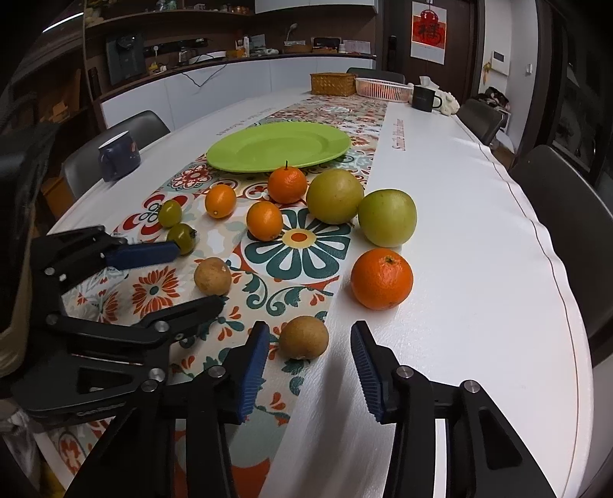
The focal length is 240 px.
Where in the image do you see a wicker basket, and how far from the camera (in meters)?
(332,83), 0.738 meters

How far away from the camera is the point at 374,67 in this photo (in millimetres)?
1403

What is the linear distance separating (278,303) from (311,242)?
63mm

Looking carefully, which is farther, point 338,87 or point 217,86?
point 217,86

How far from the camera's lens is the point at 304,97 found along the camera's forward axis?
0.755 m

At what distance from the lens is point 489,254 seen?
0.630 ft

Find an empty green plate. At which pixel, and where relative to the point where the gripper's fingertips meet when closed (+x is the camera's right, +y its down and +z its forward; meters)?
[280, 146], offset (-0.049, -0.225, 0.214)

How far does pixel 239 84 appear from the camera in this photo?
51.09 inches

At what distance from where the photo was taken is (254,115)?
0.548 metres

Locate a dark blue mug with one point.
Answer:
[117,155]

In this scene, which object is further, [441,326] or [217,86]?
[217,86]

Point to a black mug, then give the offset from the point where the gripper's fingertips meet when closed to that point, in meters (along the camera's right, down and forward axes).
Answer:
(424, 98), offset (0.424, -0.652, 0.512)

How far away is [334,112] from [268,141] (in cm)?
30.4

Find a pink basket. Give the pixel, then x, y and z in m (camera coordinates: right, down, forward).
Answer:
[381, 87], at (0.281, -0.691, 0.705)

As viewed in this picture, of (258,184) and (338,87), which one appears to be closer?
(258,184)

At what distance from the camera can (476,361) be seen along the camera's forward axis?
0.125 meters

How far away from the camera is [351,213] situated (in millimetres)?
196

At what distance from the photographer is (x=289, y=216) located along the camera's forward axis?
0.226m

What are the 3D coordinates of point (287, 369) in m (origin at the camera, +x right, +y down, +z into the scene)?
(-0.013, 0.063, 0.131)

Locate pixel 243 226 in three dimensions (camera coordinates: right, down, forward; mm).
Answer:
(-64, -35, 218)

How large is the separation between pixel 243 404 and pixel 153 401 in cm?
3.1

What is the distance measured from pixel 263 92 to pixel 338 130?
72.07 inches
